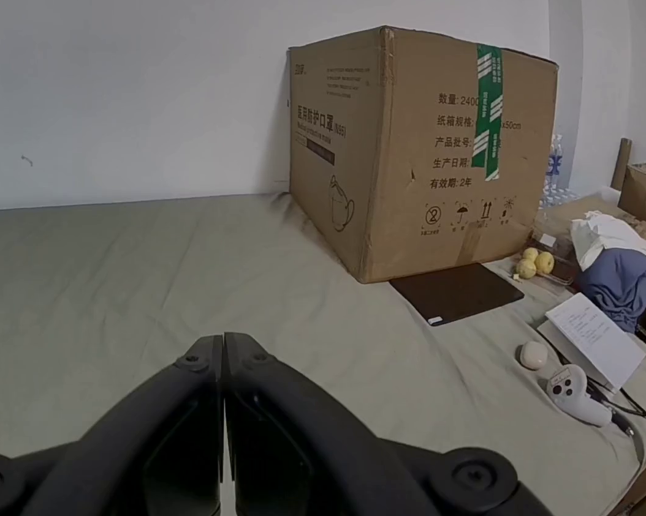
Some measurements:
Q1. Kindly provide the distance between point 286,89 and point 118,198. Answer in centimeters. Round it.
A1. ~69 cm

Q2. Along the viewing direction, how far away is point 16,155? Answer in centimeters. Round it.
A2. Around 80 cm.

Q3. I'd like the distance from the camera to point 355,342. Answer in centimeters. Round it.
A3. Around 58 cm.

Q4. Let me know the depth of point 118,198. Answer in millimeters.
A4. Point 118,198 sits about 1017 mm away.

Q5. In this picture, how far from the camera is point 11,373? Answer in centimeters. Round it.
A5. Around 37 cm.

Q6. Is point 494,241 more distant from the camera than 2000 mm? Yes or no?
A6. No

